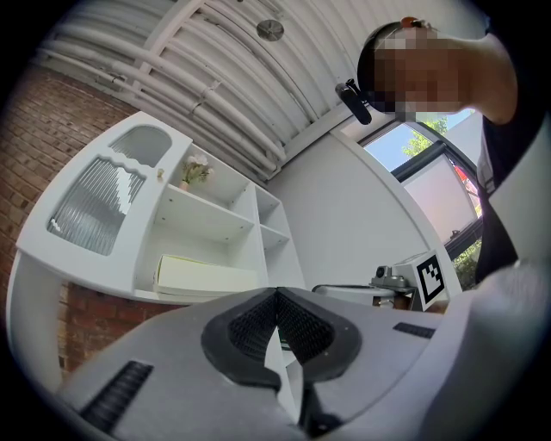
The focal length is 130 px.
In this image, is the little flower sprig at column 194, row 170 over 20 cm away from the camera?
yes
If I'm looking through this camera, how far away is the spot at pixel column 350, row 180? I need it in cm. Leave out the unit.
104.5
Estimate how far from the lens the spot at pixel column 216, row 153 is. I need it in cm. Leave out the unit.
123.1
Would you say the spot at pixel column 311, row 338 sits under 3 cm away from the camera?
no
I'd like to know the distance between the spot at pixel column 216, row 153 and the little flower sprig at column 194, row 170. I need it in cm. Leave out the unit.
90.6
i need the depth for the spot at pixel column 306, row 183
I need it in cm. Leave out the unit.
137.0
